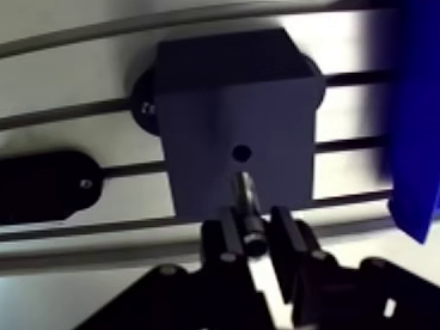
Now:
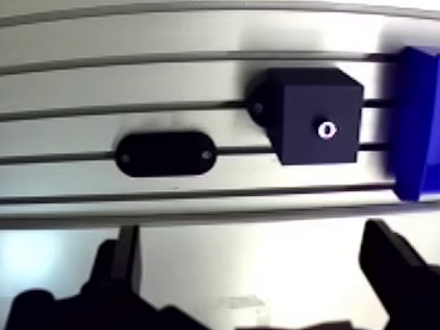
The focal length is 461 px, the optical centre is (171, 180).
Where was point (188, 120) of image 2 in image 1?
[54, 134]
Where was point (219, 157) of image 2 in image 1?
[108, 180]
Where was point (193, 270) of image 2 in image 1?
hidden
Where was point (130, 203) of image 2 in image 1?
[17, 243]
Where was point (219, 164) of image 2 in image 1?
[110, 190]
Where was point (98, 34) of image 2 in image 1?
out of view
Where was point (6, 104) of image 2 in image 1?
out of view
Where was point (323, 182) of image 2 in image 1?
hidden
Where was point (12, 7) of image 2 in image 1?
out of view
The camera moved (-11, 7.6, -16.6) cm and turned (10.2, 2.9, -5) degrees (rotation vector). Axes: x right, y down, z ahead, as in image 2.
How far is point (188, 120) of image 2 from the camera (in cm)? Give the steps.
In image 1: (54, 134)
Lens distortion: small
Without the rotation = (54, 134) rotated by (-10.2, -2.9, 5) degrees = (30, 205)
Parallax in x = 30 - 188 = -158 px
Pixels from centre = 30 - 171 = -141 px
Depth = (focal length × move right - pixels from centre × move ahead) / parallax = (461 × (-11) - (-141) × (-16.6)) / (-158) = (-5071 - 2340.6) / (-158) = -7411.6 / (-158) = 46.9 cm
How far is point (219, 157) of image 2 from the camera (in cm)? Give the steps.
In image 1: (108, 180)
Lens distortion: small
Without the rotation = (108, 180) rotated by (-10.2, -2.9, 5) degrees = (79, 256)
Parallax in x = 79 - 219 = -140 px
Pixels from centre = 79 - 171 = -92 px
Depth = (focal length × move right - pixels from centre × move ahead) / parallax = (461 × (-11) - (-92) × (-16.6)) / (-140) = (-5071 - 1527.2) / (-140) = -6598.2 / (-140) = 47.1 cm
